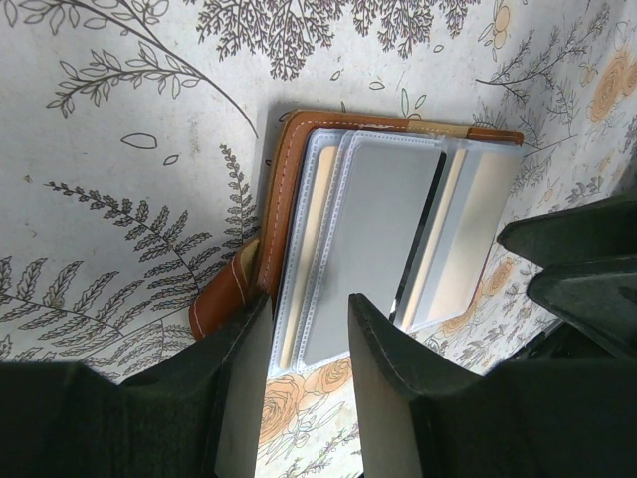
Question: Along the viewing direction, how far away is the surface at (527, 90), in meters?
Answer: 0.212 meters

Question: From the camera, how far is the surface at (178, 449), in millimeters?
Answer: 54 millimeters

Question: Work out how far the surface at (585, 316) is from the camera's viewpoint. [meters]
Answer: 0.181 meters

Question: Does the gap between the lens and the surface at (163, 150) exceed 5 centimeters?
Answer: yes

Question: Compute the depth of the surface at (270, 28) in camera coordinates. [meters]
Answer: 0.114 meters

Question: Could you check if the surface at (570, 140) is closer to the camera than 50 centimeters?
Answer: yes

